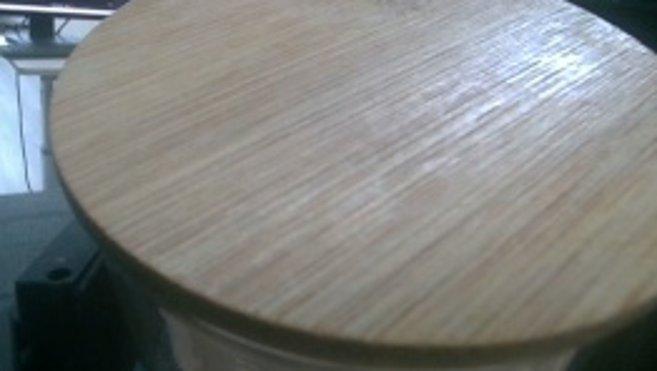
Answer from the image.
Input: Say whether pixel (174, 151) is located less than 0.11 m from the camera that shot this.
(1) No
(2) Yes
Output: (2)
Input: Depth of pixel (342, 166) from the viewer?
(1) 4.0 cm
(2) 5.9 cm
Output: (2)
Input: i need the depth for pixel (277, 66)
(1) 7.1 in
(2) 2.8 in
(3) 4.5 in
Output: (2)
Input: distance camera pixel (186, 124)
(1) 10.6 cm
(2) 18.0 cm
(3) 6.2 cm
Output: (3)
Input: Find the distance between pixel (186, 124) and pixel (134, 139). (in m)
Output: 0.006 m
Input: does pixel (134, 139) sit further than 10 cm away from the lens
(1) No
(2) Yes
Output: (1)
